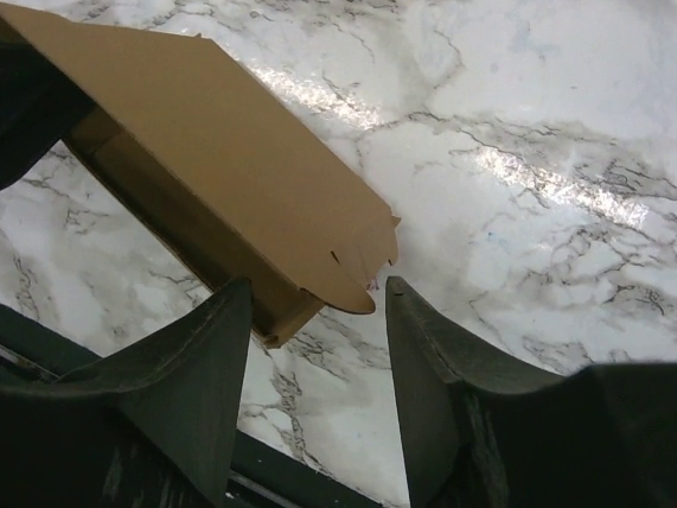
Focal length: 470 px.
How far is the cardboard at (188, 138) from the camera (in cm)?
15.7
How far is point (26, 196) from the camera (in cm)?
27.6
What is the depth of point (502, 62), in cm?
22.5
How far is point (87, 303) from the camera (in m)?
0.273
